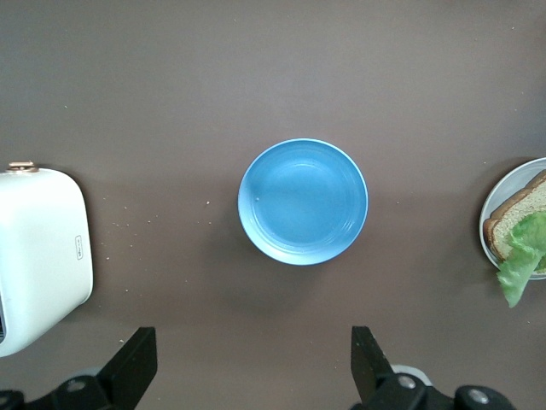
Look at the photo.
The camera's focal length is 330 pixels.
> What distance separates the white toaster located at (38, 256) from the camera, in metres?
Roughly 0.422 metres.
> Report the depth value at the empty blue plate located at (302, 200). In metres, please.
Roughly 0.525 metres from the viewpoint.
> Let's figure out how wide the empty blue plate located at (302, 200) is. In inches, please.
7.8 inches or so.
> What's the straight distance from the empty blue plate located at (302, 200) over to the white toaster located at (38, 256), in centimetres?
Just about 37.0 centimetres.
